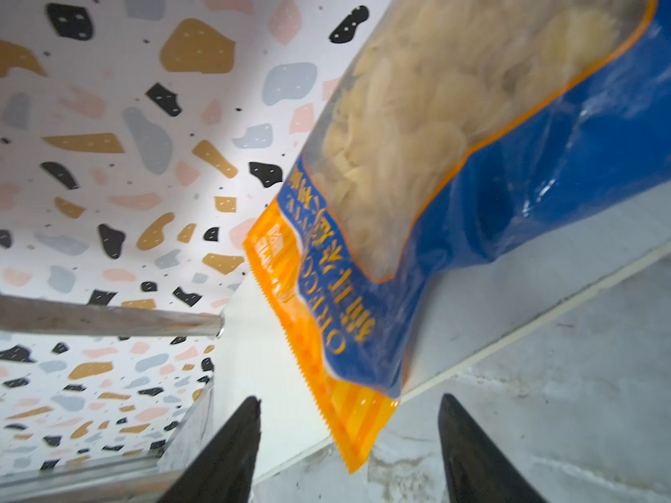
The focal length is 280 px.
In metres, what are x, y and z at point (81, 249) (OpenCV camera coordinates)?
(-0.298, -0.002, 0.348)

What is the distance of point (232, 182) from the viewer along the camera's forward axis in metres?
0.347

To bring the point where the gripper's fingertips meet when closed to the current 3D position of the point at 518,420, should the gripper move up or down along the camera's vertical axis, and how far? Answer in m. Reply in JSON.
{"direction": "down", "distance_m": 0.043}

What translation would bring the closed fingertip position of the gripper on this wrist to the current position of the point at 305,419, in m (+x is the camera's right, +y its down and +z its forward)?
(-0.026, 0.068, 0.118)

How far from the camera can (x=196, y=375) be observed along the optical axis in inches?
23.27

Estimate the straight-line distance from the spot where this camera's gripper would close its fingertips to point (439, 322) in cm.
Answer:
7.3

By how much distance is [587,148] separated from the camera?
7.1 centimetres

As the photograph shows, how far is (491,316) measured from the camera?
0.411 ft

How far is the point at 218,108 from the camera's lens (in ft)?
0.956

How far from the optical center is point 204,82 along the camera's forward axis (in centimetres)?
27.4

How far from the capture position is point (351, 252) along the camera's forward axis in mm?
134

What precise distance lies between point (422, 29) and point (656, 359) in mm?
175

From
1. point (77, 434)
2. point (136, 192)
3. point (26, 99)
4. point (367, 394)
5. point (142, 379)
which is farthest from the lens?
point (77, 434)

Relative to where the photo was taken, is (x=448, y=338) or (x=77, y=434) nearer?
(x=448, y=338)

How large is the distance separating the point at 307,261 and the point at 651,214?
5.66 inches

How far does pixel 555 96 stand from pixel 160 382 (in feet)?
2.281

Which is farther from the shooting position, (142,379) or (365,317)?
(142,379)

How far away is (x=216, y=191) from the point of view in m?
0.350

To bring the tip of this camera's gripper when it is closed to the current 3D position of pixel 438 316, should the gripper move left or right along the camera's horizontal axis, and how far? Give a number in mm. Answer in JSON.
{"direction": "right", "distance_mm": 51}

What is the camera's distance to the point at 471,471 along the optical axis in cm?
6.9

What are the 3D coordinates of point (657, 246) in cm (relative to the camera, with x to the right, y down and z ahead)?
(11.0, -0.2, 9.0)

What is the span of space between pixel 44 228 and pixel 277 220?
0.287 meters

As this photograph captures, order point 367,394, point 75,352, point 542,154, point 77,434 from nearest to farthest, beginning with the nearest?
point 542,154 < point 367,394 < point 75,352 < point 77,434

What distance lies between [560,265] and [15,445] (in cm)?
86.8

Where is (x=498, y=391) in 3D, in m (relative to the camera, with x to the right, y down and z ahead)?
(0.103, 0.083, 0.173)

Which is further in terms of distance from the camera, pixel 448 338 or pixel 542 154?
pixel 448 338

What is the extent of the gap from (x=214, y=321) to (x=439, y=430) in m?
0.352
